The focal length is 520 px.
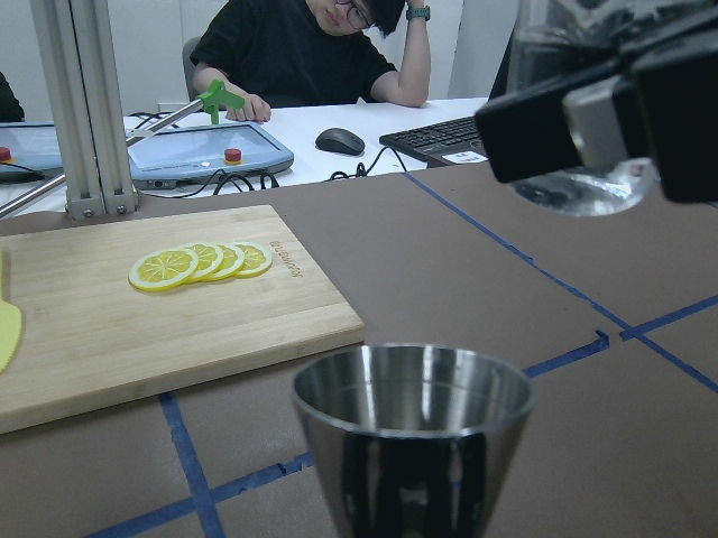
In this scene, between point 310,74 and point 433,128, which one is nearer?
point 433,128

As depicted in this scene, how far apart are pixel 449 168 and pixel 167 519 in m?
0.637

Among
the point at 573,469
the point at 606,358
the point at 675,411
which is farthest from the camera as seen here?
the point at 606,358

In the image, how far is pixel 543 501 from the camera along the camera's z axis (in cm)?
32.0

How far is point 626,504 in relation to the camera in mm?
323

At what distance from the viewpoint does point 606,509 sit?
1.048 feet

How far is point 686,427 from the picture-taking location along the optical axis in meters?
0.384

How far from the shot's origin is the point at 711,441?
1.230 feet

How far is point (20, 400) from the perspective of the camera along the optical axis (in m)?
0.325

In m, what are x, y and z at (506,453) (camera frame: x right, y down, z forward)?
(0.031, 0.038, 0.109)

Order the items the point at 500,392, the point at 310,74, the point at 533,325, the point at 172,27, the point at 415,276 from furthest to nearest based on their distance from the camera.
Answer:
the point at 172,27
the point at 310,74
the point at 415,276
the point at 533,325
the point at 500,392

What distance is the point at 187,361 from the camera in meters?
0.369

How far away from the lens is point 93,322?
15.49 inches

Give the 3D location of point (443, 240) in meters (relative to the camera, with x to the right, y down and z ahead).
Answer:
(0.097, -0.036, 0.600)

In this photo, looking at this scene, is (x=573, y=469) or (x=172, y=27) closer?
(x=573, y=469)

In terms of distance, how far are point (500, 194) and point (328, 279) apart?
36.2 cm

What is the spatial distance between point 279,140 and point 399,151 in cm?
26.4

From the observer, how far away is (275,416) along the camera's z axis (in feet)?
1.171

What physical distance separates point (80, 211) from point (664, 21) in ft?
1.829

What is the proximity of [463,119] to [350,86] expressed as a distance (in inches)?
14.58

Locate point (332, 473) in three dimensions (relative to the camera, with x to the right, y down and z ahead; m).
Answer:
(-0.006, 0.043, 0.111)

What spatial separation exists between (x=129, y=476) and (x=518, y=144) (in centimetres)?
29.3

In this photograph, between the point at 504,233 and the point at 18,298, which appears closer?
the point at 18,298
